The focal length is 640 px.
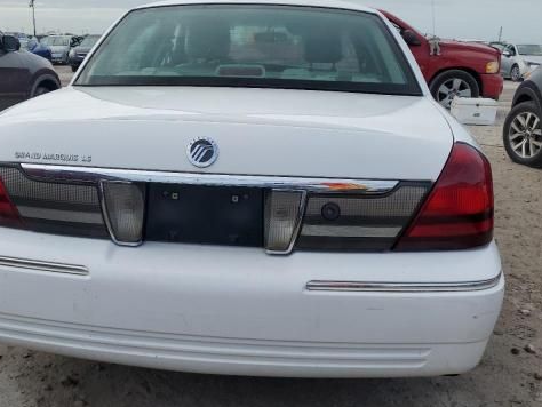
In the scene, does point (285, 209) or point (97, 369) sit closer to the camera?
point (285, 209)

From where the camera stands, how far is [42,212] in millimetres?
2034

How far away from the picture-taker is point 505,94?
18.6m

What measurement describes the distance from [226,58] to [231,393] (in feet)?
4.83

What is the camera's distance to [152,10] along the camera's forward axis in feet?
11.1

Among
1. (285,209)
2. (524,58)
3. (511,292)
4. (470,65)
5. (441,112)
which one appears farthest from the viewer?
(524,58)

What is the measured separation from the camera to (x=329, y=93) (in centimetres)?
259

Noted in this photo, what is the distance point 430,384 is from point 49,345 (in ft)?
5.09

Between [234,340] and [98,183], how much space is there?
0.63 metres

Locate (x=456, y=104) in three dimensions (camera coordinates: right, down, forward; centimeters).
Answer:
(269, -144, 946)

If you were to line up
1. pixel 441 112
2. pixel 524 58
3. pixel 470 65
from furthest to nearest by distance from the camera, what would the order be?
pixel 524 58
pixel 470 65
pixel 441 112

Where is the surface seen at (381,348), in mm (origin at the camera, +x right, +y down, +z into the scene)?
(335, 439, 1998)

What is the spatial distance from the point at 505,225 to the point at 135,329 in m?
3.65

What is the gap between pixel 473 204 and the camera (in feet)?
6.81

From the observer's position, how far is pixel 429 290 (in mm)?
1957

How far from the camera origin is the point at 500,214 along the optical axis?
5196mm

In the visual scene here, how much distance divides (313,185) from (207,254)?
39 cm

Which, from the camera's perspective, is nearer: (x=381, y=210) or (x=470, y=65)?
(x=381, y=210)

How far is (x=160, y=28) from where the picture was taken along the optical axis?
126 inches

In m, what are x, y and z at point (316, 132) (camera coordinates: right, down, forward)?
(0.14, -0.22, 1.98)

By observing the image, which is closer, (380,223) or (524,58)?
(380,223)

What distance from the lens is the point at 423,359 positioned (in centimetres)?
205

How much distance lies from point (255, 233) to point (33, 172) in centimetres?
73
